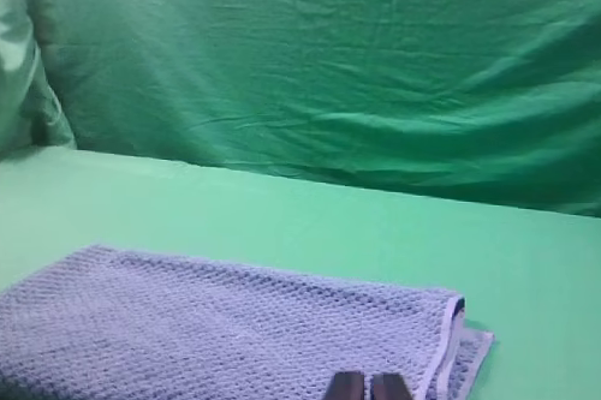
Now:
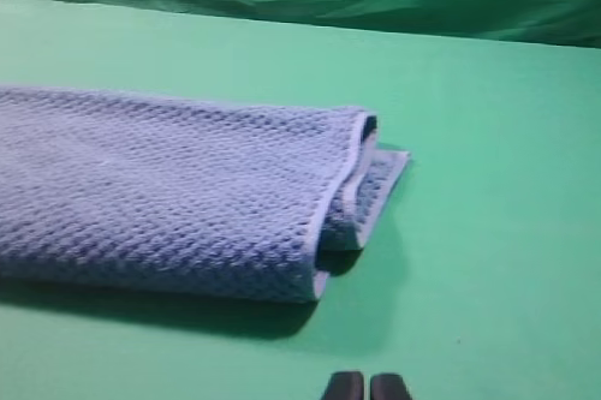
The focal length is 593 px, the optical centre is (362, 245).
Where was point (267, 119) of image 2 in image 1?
[369, 298]
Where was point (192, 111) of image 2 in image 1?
[307, 287]
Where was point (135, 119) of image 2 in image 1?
[260, 291]
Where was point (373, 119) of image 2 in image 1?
[461, 301]
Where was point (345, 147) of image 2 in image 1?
[437, 331]
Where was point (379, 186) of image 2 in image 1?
[466, 369]
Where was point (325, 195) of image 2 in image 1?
[421, 384]
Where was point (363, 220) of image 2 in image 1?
out of view
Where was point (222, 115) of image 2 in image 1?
[332, 292]
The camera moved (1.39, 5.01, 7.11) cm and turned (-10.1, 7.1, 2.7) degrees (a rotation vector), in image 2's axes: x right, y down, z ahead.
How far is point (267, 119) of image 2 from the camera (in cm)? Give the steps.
Same point in image 1: (369, 298)
Lens distortion: small
Corrected for the turn = (369, 298) rotated by (10.1, -7.1, -2.7) degrees = (295, 194)
Disparity in y = 194 - 119 = 75 px
Pixels from centre = 194 - 245 = -51 px
Depth = (focal length * move down - pixels from centre * move ahead) / disparity = (593 * 5.01 - (-51) * 7.11) / 75 = (2970.93 - (-362.61)) / 75 = 3333.54 / 75 = 44.4 cm
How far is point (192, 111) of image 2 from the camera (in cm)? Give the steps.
Same point in image 1: (307, 287)
Lens distortion: small
Corrected for the turn = (307, 287) rotated by (10.1, -7.1, -2.7) degrees = (231, 186)
Disparity in y = 186 - 111 = 75 px
Pixels from centre = 186 - 245 = -59 px
Depth = (focal length * move down - pixels from centre * move ahead) / disparity = (593 * 5.01 - (-59) * 7.11) / 75 = (2970.93 - (-419.49)) / 75 = 3390.42 / 75 = 45.2 cm
